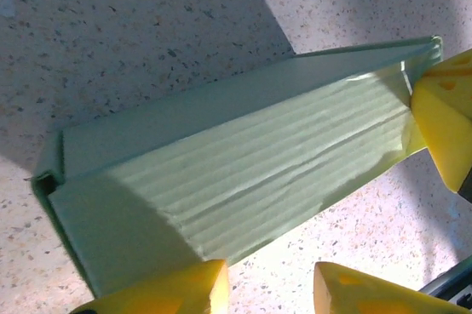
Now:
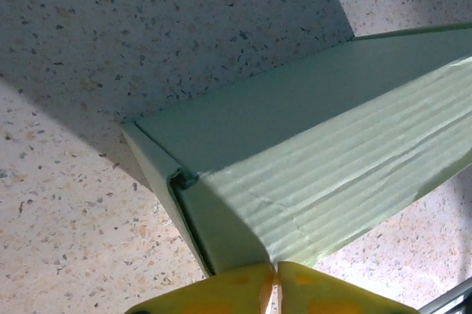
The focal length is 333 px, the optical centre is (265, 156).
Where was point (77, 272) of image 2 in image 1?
[5, 301]
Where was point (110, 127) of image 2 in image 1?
[34, 150]
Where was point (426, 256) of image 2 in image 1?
[387, 260]
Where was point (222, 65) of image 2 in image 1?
[152, 83]
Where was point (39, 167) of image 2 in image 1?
out of view
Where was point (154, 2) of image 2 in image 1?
[74, 25]
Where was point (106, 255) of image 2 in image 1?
[37, 281]
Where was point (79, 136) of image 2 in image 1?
[0, 161]
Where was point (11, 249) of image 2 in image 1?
out of view
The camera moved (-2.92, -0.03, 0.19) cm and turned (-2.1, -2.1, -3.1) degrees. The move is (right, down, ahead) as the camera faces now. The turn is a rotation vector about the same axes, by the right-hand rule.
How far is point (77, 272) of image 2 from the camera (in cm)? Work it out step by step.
Same point in image 1: (5, 301)
Lens distortion: small
With the camera's turn undone = (5, 301) rotated by (2.1, 2.1, 3.1) degrees = (21, 270)
Disparity in x = 21 − 77 = -56 px
Pixels from centre = 21 − 265 = -244 px
Depth = (focal length × move right − pixels from centre × move ahead) ÷ disparity = (333 × (-2.92) − (-244) × 0.19) ÷ (-56) = (-972.36 − (-46.36)) ÷ (-56) = -926 ÷ (-56) = 16.5 cm
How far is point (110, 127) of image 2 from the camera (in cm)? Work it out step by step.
Same point in image 1: (34, 150)
Lens distortion: small
With the camera's turn undone = (34, 150) rotated by (2.1, 2.1, 3.1) degrees = (52, 126)
Disparity in x = 52 − 110 = -58 px
Pixels from centre = 52 − 265 = -213 px
Depth = (focal length × move right − pixels from centre × move ahead) ÷ disparity = (333 × (-2.92) − (-213) × 0.19) ÷ (-58) = (-972.36 − (-40.47)) ÷ (-58) = -931.89 ÷ (-58) = 16.1 cm
